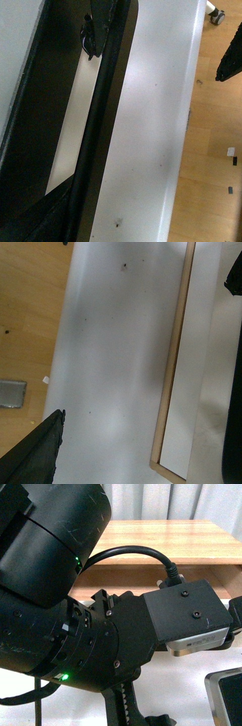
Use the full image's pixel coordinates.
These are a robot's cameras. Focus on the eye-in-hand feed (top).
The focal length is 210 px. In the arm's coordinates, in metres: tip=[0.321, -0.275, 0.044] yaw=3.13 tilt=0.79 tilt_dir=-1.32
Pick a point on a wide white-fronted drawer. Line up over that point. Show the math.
Wide white-fronted drawer: pixel (145, 134)
Spot straight below the gripper: (198, 175)
Offset right in the image ≈ -0.048 m
Offset up in the image ≈ 0.044 m
Image right, in the arm's axes = (cos(yaw), sin(yaw)) = (cos(3.13), sin(3.13)) = (-1.000, 0.012)
Image up, in the arm's axes = (-sin(yaw), cos(yaw)) = (-0.012, -1.000)
Move = offset right × image right + offset up × image up = -0.048 × (-1.000, 0.012) + 0.044 × (-0.012, -1.000) = (0.047, -0.045) m
Target = tip + move = (0.321, -0.275) + (0.047, -0.045) = (0.368, -0.320) m
Length of the move = √(0.047² + (-0.045)²) = 0.065 m
Lined up to begin with (within 0.02 m)? 0.065 ≥ 0.02, so no
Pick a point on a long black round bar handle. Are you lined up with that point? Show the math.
Long black round bar handle: pixel (88, 155)
Spot straight below the gripper: (198, 175)
Offset right in the image ≈ -0.025 m
Offset up in the image ≈ 0.004 m
Image right, in the arm's axes = (cos(yaw), sin(yaw)) = (cos(3.13), sin(3.13)) = (-1.000, 0.012)
Image up, in the arm's axes = (-sin(yaw), cos(yaw)) = (-0.012, -1.000)
Move = offset right × image right + offset up × image up = -0.025 × (-1.000, 0.012) + 0.004 × (-0.012, -1.000) = (0.025, -0.004) m
Target = tip + move = (0.321, -0.275) + (0.025, -0.004) = (0.346, -0.279) m
Length of the move = √(0.025² + (-0.004)²) = 0.025 m
Lined up (within 0.02 m)? 0.025 ≥ 0.02, so no
